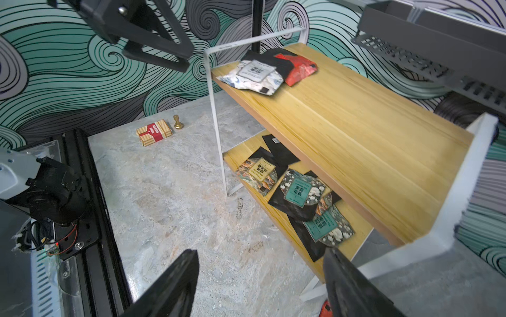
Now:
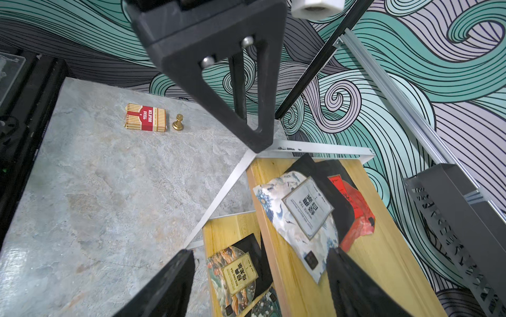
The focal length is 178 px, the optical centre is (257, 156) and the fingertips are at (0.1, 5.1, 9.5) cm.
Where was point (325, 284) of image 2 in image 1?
[279, 98]
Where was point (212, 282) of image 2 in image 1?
[244, 180]
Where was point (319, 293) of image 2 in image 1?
[275, 102]
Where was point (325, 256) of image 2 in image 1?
[274, 86]
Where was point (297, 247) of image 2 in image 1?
[254, 89]
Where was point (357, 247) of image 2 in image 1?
[306, 82]
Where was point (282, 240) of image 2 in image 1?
[245, 92]
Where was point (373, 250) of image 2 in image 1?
[322, 81]
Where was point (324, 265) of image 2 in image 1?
[274, 90]
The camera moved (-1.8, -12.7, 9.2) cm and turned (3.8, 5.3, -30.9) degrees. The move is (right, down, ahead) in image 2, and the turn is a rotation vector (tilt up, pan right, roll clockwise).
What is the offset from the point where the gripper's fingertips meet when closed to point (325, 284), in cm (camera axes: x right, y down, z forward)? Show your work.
Same point in image 1: (279, 98)
Lens distortion: small, but non-square pixels can throw off triangulation
Depth by eye ≈ 14.0 cm
Right of the camera ≈ 5.4 cm
Down from the camera ≈ 9.4 cm
From the fingertips = (right, down, depth) - fingertips = (5.4, 9.4, 14.0) - (0.1, 5.1, 9.5) = (5.3, 4.3, 4.5) cm
Between the fingers? no
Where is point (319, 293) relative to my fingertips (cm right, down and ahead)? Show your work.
Same point in image 1: (275, 102)
Lens distortion: small, but non-square pixels can throw off triangulation
Depth by eye ≈ 13.4 cm
Right of the camera ≈ 4.7 cm
Down from the camera ≈ 9.7 cm
From the fingertips = (right, down, depth) - fingertips = (4.7, 9.7, 13.4) - (0.1, 5.1, 9.5) = (4.6, 4.6, 3.9) cm
Between the fingers? no
